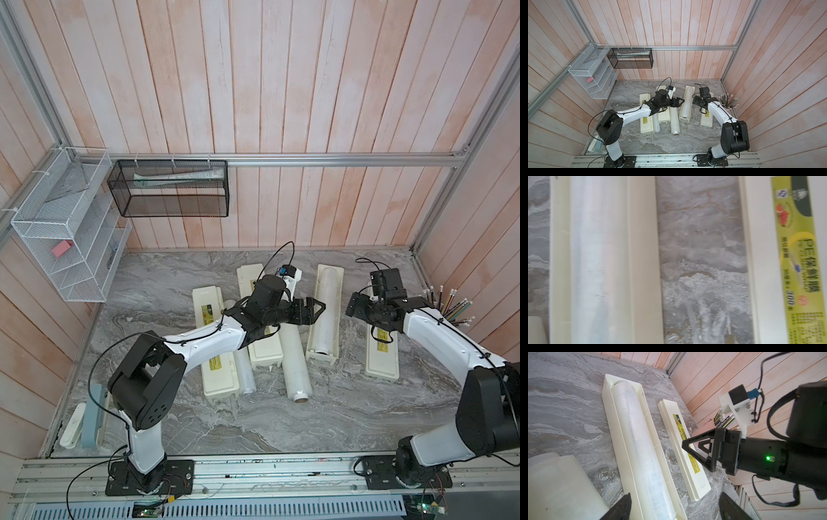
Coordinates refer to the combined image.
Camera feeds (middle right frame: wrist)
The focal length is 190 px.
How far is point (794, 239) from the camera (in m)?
0.17
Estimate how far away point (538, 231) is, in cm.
27.4
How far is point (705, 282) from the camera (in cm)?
21.4
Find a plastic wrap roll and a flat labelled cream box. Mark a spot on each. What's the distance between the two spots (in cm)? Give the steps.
Plastic wrap roll: at (599, 259), depth ≈ 16.5 cm
Flat labelled cream box: at (799, 259), depth ≈ 17.0 cm
Gap across the image ≈ 17.6 cm
Depth gap = 17.0 − 16.5 = 0.5 cm
Distance = √(gap across the image² + depth gap²) = √(17.6² + 0.5²) = 17.6 cm
